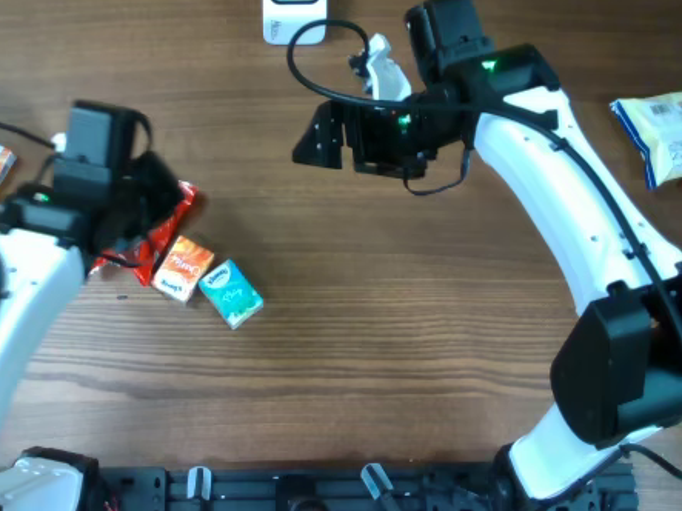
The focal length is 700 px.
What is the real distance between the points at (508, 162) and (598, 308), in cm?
14.6
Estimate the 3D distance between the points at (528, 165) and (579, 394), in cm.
16.4
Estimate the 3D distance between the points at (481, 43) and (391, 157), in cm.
14.0
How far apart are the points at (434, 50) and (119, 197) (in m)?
0.315
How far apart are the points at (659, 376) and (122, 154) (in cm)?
44.6
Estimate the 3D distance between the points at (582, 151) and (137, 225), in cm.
39.9
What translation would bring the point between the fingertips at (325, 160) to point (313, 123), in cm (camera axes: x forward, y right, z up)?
-7.3, -1.9, 3.0
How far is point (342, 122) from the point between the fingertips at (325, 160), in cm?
9.5
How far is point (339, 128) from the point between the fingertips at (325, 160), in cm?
9.8
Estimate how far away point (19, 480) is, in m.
0.589
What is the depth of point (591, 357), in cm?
44.7
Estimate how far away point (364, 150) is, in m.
0.679
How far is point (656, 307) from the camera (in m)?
0.474
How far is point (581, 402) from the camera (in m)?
0.479
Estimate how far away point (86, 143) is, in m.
0.589
